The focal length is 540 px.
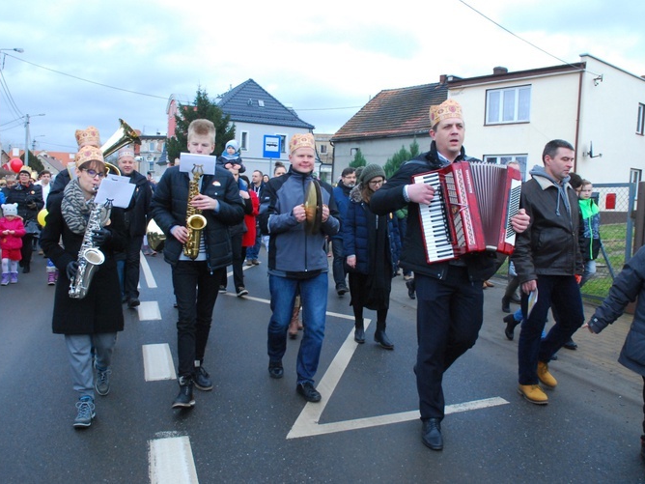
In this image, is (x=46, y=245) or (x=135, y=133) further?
(x=135, y=133)

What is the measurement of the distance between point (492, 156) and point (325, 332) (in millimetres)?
20944

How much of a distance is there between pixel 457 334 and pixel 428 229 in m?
0.77

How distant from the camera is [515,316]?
6.13 metres

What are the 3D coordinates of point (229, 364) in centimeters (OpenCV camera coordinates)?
(-88, 116, 513)

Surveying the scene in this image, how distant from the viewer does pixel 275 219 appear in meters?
4.32

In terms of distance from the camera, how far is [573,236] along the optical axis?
14.4ft

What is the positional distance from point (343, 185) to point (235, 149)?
1999 mm

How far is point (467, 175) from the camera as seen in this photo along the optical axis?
3413mm

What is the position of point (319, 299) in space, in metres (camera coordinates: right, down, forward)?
(-0.03, 0.47, 4.41)

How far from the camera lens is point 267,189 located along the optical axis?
452 centimetres

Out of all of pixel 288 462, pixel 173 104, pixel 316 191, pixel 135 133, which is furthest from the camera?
pixel 173 104

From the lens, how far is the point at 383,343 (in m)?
5.86

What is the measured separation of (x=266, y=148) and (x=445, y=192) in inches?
470

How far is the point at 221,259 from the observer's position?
4.26m

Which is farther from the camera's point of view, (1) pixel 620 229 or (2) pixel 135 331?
(1) pixel 620 229

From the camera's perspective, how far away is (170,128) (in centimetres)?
5875

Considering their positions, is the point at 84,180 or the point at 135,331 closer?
the point at 84,180

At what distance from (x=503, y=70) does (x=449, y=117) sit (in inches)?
935

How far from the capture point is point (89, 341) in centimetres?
386

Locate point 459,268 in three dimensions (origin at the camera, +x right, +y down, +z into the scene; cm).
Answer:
(91, 17, 360)

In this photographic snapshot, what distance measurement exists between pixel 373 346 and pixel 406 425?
6.67 feet

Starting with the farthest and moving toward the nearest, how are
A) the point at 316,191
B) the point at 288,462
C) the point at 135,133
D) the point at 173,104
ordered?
the point at 173,104
the point at 135,133
the point at 316,191
the point at 288,462
